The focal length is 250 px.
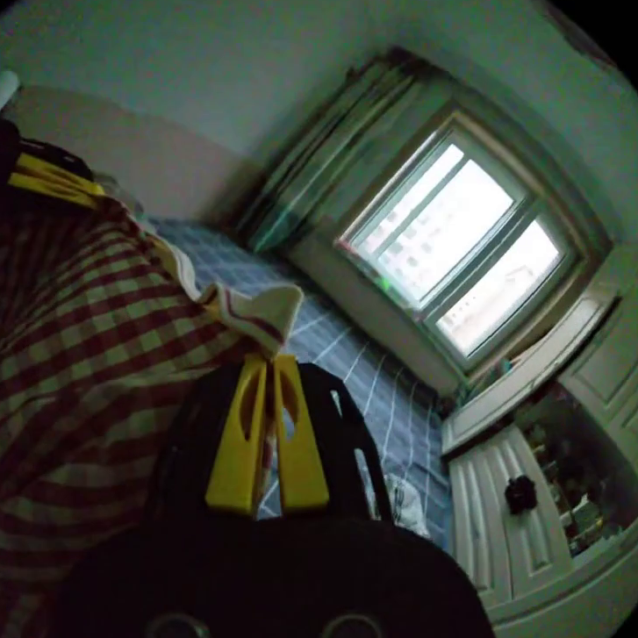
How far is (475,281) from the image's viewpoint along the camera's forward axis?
179.7 cm

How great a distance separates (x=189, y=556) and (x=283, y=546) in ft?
0.068

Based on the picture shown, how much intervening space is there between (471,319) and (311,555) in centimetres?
221.6

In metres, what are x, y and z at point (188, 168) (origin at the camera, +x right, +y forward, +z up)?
(-0.852, 1.414, 1.088)

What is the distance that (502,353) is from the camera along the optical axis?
178.0 centimetres

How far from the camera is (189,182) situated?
4.939 ft

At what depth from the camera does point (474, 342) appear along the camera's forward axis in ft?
6.125

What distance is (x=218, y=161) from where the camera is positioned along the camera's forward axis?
1565 millimetres

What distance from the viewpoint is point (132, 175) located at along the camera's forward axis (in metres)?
1.111

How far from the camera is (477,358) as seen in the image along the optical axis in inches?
73.03

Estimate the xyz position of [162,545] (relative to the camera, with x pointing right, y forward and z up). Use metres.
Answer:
(-0.033, 0.031, -0.049)

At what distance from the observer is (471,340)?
1.872 m

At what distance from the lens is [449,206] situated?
1.845 metres

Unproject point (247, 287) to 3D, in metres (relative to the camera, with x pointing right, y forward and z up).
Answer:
(-0.454, 1.536, 0.210)
